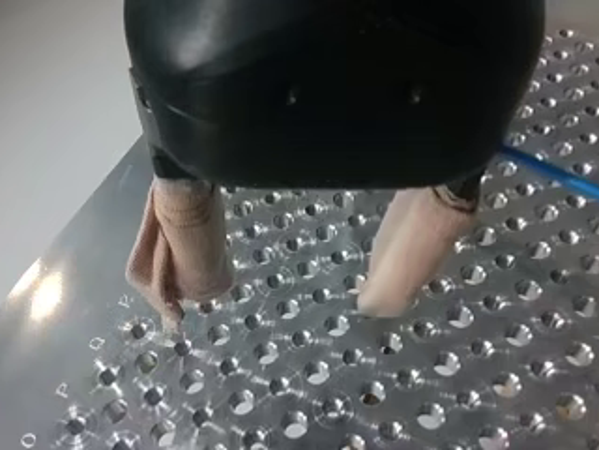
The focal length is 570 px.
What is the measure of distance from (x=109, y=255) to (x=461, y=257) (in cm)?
14.6

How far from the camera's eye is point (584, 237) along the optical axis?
0.231m

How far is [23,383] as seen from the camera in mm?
206

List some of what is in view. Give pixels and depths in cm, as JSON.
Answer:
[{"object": "perforated silver metal table", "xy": [43, 293], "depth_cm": 23.1}]

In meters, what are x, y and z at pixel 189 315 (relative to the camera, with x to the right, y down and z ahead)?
(-0.043, 0.036, 0.220)

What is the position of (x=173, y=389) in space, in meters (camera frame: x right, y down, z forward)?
(-0.045, 0.059, 0.201)

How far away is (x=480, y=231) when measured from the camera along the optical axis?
237mm

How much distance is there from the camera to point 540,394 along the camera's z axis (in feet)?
0.629

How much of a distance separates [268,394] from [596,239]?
0.142 m

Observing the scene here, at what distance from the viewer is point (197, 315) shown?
0.220m

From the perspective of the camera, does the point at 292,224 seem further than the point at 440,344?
Yes

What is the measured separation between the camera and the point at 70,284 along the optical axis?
234mm

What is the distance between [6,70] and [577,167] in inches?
12.49

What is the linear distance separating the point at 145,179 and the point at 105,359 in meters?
0.094

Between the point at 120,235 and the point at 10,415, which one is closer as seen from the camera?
the point at 10,415

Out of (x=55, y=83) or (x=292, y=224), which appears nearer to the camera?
(x=292, y=224)

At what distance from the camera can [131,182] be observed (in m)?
0.269

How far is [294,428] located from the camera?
0.622 feet
